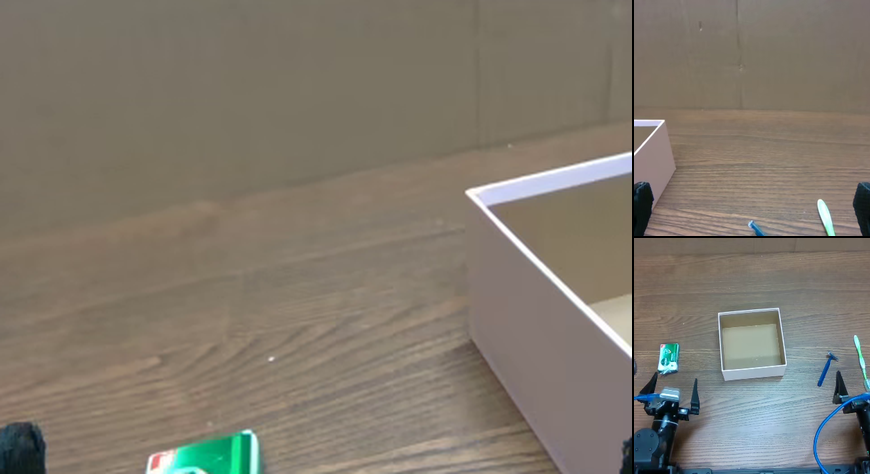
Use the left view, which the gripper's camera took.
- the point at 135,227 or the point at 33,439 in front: The point at 33,439.
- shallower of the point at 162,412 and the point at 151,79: The point at 162,412.
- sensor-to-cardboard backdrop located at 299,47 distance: 553mm.
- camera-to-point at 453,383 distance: 332mm.
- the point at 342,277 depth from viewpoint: 447mm.
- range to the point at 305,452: 307mm.
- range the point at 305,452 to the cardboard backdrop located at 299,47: 381mm.
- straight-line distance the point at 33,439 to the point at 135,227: 519mm.
